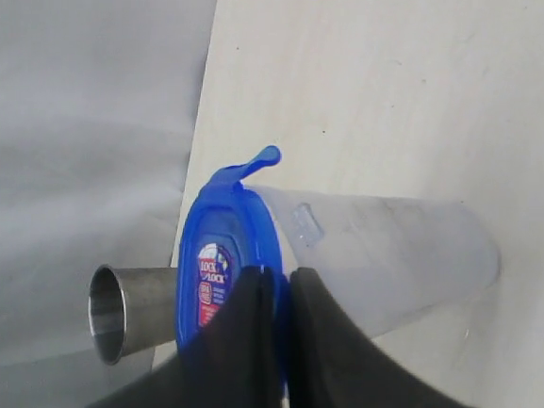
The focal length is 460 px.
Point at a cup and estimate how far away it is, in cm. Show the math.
Position in the image: (127, 311)
Edges: (130, 355), (132, 268)
Apparent size = √((132 - 130)² + (355 - 268)²) = 87 px
Real size ≈ 7.5 cm
Depth = focal length · real size / apparent size = 460 · 7.5 / 87 = 39.7 cm
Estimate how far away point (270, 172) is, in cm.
44.4
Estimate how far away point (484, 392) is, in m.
0.286
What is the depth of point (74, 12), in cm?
43.7
